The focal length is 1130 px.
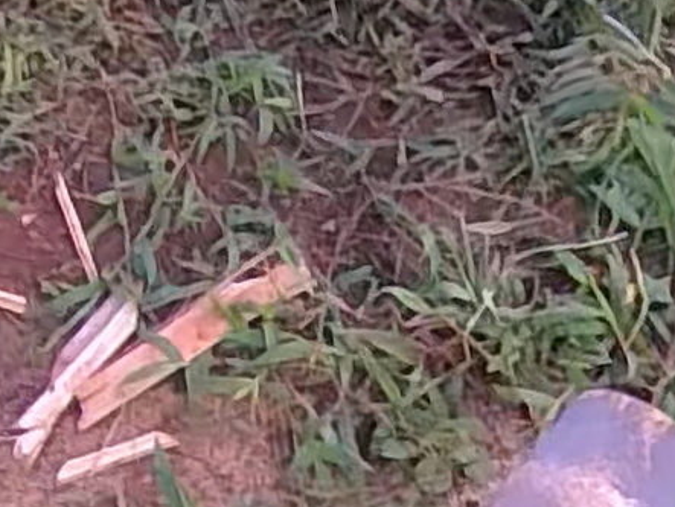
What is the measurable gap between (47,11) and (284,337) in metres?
0.405

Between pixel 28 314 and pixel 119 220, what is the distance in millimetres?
111

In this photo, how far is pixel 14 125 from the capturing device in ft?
3.146

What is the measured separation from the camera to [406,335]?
88.3 centimetres

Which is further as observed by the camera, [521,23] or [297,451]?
[521,23]

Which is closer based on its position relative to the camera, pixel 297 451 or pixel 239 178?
pixel 297 451

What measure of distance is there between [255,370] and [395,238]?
168 millimetres

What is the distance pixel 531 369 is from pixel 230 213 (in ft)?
0.888

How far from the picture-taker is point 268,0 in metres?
1.094

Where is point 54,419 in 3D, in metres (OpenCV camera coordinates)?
(-0.209, 0.123, 0.821)

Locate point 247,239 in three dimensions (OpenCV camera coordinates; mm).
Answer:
(-73, -11, 913)

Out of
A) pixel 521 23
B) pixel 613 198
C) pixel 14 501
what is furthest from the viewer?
pixel 521 23

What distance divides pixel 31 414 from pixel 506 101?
49.4 cm

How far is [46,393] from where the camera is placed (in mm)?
831

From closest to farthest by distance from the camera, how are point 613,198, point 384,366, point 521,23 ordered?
1. point 384,366
2. point 613,198
3. point 521,23

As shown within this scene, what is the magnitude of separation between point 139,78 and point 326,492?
0.416 m

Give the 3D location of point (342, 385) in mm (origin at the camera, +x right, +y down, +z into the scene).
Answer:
(3, 99, 845)

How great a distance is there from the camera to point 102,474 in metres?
0.798

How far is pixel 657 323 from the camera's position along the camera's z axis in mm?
909

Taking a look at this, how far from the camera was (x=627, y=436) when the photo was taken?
66.0 cm

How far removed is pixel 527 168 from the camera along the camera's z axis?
96.6cm

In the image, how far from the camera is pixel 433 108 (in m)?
1.012

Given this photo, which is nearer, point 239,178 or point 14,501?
point 14,501
